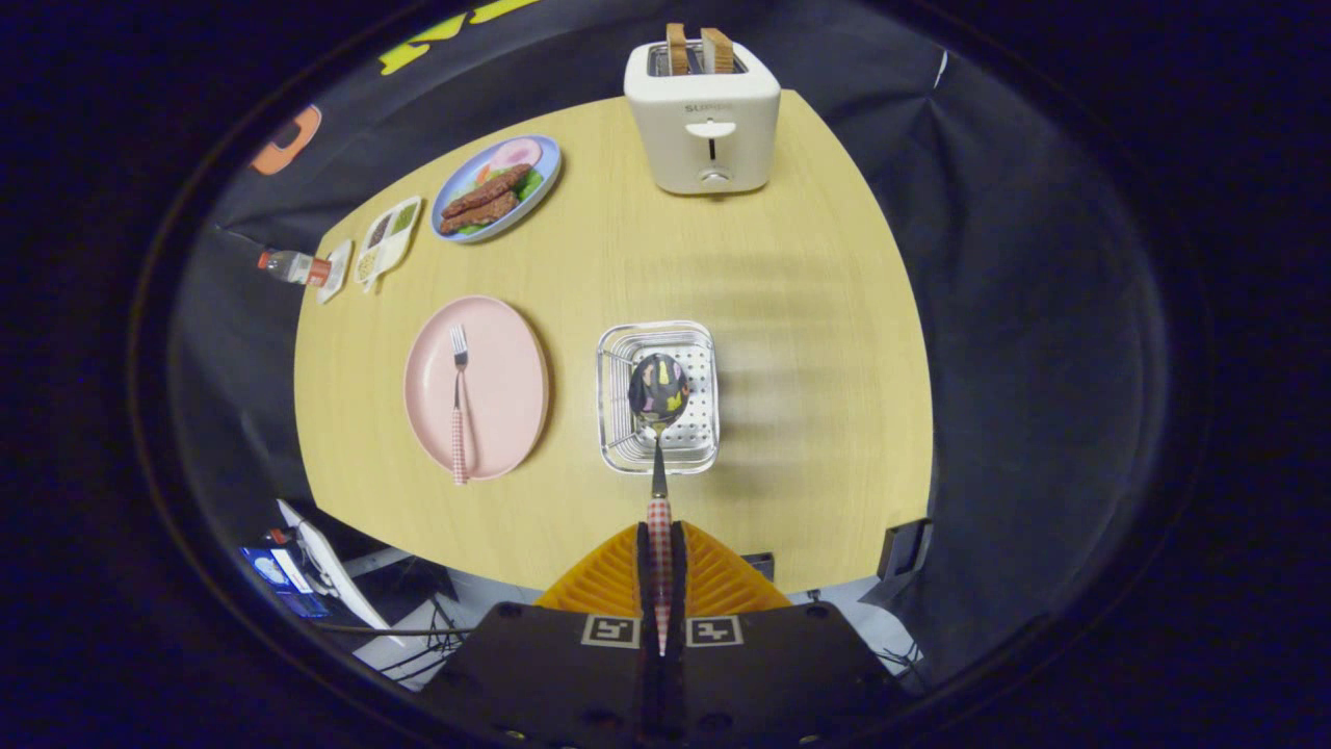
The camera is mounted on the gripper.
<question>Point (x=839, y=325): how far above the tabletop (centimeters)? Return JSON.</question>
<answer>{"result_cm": 0.0}</answer>
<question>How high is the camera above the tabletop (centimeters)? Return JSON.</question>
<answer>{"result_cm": 30.1}</answer>
